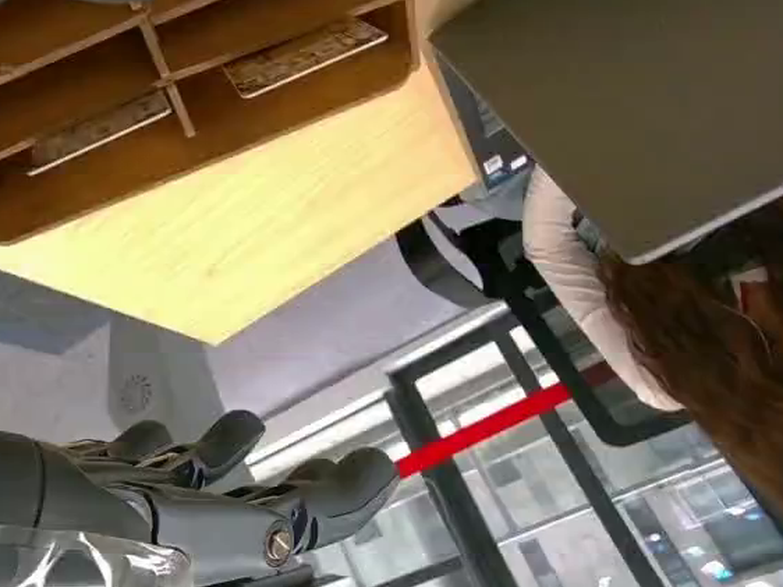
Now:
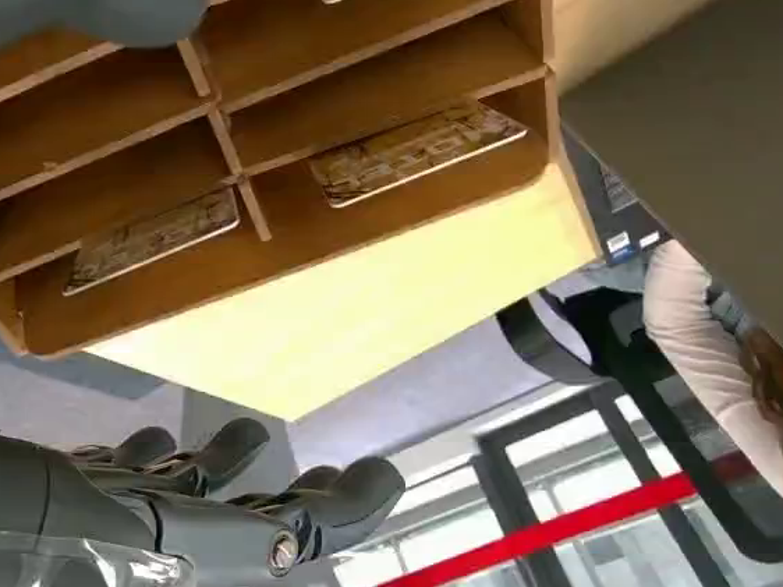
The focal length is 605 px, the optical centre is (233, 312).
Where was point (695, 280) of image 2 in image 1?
[562, 205]
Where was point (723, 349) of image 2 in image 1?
[585, 264]
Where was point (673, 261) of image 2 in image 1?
[544, 188]
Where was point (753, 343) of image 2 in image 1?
[606, 256]
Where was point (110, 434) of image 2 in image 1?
[37, 390]
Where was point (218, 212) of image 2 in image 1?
[151, 107]
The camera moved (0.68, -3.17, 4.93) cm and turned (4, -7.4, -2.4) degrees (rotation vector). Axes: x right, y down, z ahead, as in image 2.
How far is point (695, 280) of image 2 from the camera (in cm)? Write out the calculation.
Match in image 1: (562, 205)
Lens distortion: small
Without the rotation = (562, 205) rotated by (-4, 7.4, 2.4) degrees = (671, 258)
Shift in x = 671 - 695 = -24 px
Pixels from centre = 671 - 233 = 438 px
Depth = (focal length · move right - pixels from centre · move ahead) / shift = (605 · 0.68 - 438 · 4.93) / (-24) = (411.4 - 2159.34) / (-24) = -1747.94 / (-24) = 72.8 cm
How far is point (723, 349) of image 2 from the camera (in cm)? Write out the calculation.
Match in image 1: (585, 264)
Lens distortion: small
Without the rotation = (585, 264) rotated by (-4, 7.4, 2.4) degrees = (699, 322)
Shift in y = 322 - 349 = -27 px
Pixels from centre = 322 - 312 = 10 px
Depth = (focal length · move down - pixels from centre · move ahead) / shift = (605 · (-3.17) - 10 · 4.93) / (-27) = (-1917.85 - 49.3) / (-27) = -1967.15 / (-27) = 72.9 cm
